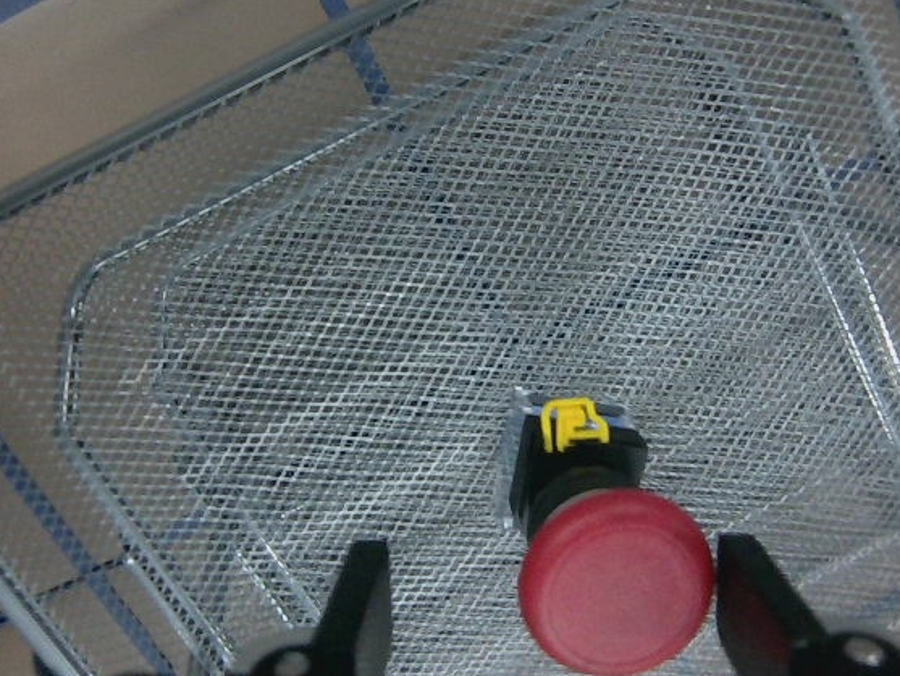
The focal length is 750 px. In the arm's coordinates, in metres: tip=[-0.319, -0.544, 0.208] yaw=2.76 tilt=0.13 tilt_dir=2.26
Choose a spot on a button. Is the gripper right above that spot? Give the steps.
Button: at (613, 566)
Where the gripper would land: (551, 571)
Offset right in the picture ≈ 0.012 m
Offset up in the picture ≈ 0.002 m
Picture right, in the arm's axes = (cos(yaw), sin(yaw)) = (cos(2.76), sin(2.76)) = (-0.928, 0.372)
Picture up, in the arm's axes = (-sin(yaw), cos(yaw)) = (-0.372, -0.928)
Move = offset right × picture right + offset up × picture up = 0.012 × (-0.928, 0.372) + 0.002 × (-0.372, -0.928) = (-0.012, 0.003) m
New position = tip + move = (-0.319, -0.544) + (-0.012, 0.003) = (-0.331, -0.541) m
Length of the move = √((-0.012)² + 0.003²) = 0.012 m
Lined up (within 0.02 m)? 0.012 < 0.02, so yes
